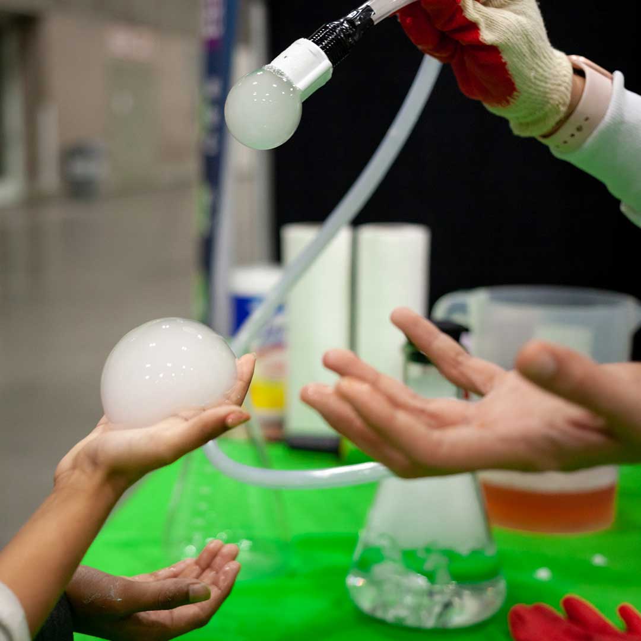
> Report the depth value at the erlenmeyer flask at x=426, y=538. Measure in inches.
48.7in
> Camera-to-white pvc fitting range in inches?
37.8in
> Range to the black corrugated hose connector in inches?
39.6in
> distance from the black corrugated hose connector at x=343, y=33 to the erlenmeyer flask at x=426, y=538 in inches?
20.0in
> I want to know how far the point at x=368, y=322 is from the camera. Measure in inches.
68.5in
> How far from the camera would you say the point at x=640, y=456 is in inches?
34.6in
